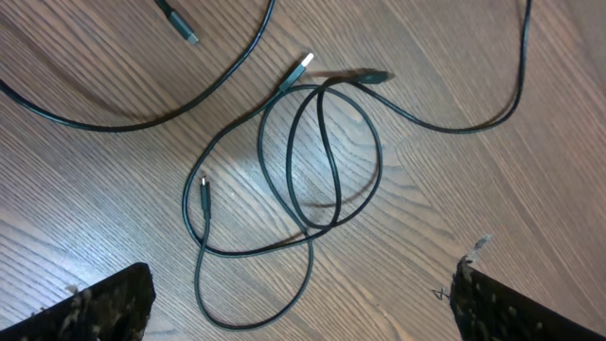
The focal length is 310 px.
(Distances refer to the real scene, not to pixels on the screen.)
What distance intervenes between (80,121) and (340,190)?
0.781 ft

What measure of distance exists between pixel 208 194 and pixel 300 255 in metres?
0.114

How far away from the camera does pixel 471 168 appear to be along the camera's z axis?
34.8cm

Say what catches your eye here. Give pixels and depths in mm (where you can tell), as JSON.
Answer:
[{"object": "cables", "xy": [286, 180]}, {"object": "small plug", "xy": [203, 182], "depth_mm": 268}, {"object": "silver plug", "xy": [301, 65], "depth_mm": 266}]

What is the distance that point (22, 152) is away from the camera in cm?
24.7

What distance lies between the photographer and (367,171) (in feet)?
1.047

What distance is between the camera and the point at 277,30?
0.271 meters

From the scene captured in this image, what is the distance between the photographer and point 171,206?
28.2cm

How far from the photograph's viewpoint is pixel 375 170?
1.052 ft

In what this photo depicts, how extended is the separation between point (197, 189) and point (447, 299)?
32.5cm

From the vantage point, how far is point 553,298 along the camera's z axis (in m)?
0.423

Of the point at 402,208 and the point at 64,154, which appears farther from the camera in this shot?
the point at 402,208

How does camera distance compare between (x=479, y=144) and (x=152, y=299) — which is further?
(x=479, y=144)

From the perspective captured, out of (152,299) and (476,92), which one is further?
(476,92)

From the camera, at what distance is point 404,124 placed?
12.52 inches

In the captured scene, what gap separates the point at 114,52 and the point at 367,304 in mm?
354

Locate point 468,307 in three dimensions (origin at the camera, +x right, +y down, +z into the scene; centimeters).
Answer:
(4.5, 3.8, 8.4)

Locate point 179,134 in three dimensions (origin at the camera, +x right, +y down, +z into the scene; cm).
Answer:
(-11.0, -3.3, 27.0)
